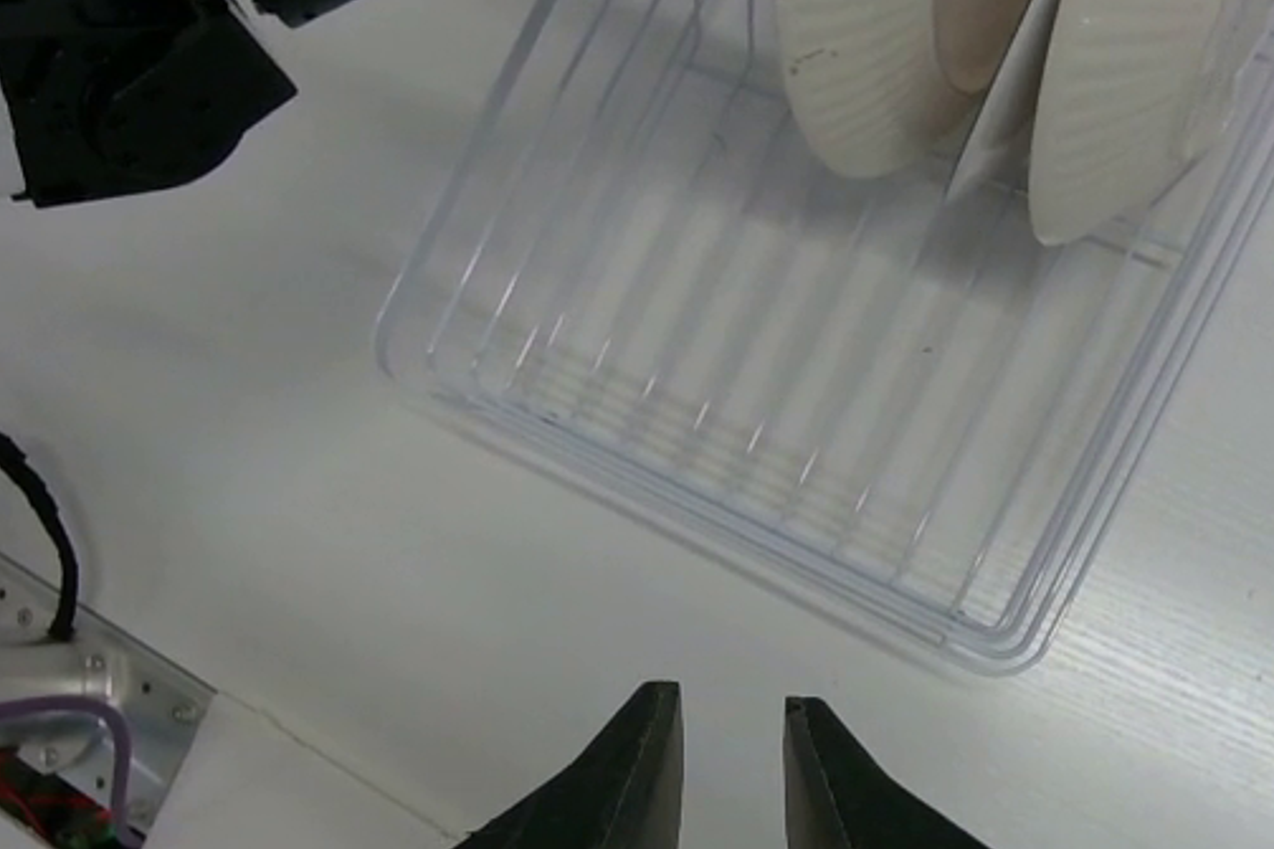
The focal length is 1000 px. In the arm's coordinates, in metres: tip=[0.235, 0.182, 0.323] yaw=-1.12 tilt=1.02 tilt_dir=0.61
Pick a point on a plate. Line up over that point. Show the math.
Plate: pixel (1161, 24)
Going straight down, the gripper lands at: (899, 709)
Gap right in the image ~ 0.099 m
Gap up in the image ~ 0.207 m
Image right, in the arm's axes = (cos(yaw), sin(yaw)) = (cos(-1.12), sin(-1.12)) = (0.436, -0.900)
Image up, in the arm's axes = (-sin(yaw), cos(yaw)) = (0.900, 0.436)
Move = gap right * image right + gap up * image up = 0.099 * (0.436, -0.900) + 0.207 * (0.900, 0.436) = (0.229, 0.001) m
New position = tip + move = (0.235, 0.182) + (0.229, 0.001) = (0.464, 0.183) m
Distance to move = sqrt(0.229**2 + 0.001**2) = 0.229 m
Lined up already (within 0.02 m)? 0.229 >= 0.02, so no
